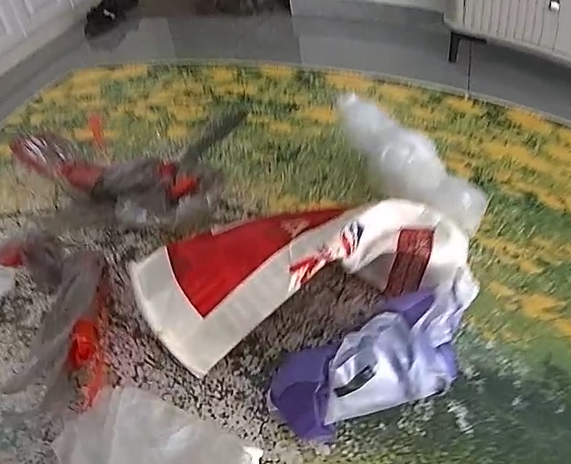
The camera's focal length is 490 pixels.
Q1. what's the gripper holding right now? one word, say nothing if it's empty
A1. nothing

Q2. Say the depth of the purple wrapper @ (374,368).
A2. 139 mm

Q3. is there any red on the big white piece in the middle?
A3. yes, there is

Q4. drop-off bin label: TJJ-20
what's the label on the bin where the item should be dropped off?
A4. the drop-off bin is labelled TJJ-20.

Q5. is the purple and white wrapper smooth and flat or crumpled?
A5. crumpled

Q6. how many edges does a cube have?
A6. a cube has 12 edges.

Q7. Find the distance between the point at (468,21) and the camera.
A7. 1364 mm

